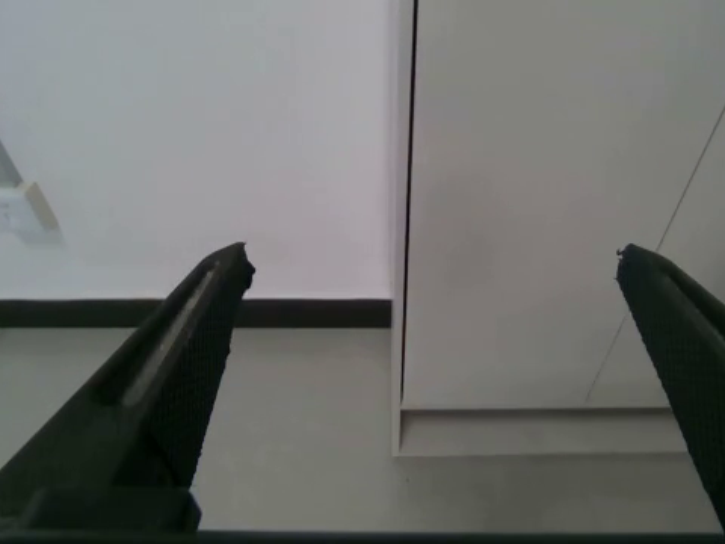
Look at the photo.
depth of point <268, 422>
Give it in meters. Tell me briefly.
The depth at point <268, 422> is 0.628 m.
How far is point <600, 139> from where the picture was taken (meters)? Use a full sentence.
In this image, the depth of point <600, 139> is roughly 0.313 m.
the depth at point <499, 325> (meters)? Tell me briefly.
From the lens, point <499, 325> is about 0.429 m away.
